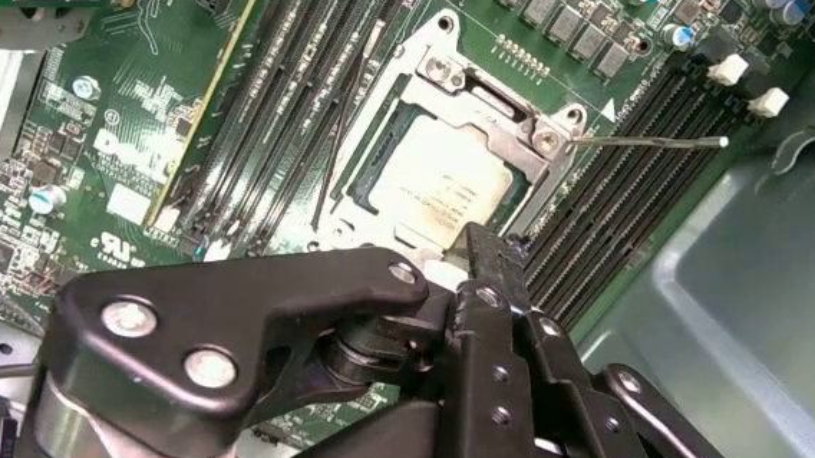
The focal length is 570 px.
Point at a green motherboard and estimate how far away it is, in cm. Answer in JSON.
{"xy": [277, 101], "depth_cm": 19.5}
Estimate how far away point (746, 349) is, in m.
0.175
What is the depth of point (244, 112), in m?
0.195
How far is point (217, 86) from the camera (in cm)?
16.7
